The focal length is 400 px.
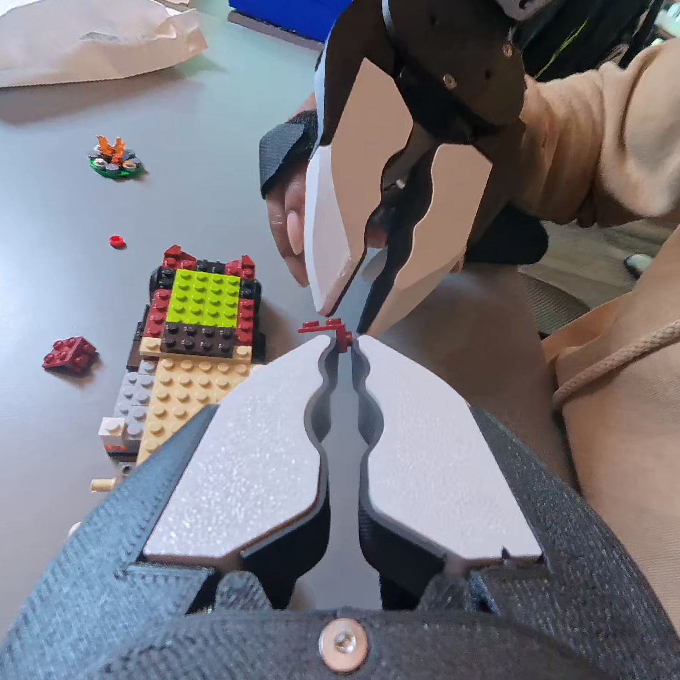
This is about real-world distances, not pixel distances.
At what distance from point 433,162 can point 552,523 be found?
0.137 m

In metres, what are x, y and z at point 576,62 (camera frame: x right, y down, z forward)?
(0.533, -0.615, 0.947)

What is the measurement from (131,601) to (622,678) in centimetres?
6.6

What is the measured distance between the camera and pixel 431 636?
1.88 inches

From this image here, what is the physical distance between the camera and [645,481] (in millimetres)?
169

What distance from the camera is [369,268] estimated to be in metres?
0.295

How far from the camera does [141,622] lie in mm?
53

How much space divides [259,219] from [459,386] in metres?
0.185

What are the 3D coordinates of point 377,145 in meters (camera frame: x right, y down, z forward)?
(0.014, -0.069, 0.150)

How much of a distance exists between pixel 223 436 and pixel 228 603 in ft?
0.118

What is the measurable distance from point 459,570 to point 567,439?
217 mm

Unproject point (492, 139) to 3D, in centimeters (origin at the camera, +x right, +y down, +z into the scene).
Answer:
(6.5, -8.4, 17.7)

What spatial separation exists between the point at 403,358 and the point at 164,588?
77mm

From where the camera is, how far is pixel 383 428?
0.287 feet

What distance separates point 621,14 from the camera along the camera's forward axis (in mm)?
880

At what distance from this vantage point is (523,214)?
0.371 m

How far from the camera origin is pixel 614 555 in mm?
61

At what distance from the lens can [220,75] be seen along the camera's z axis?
0.444 m
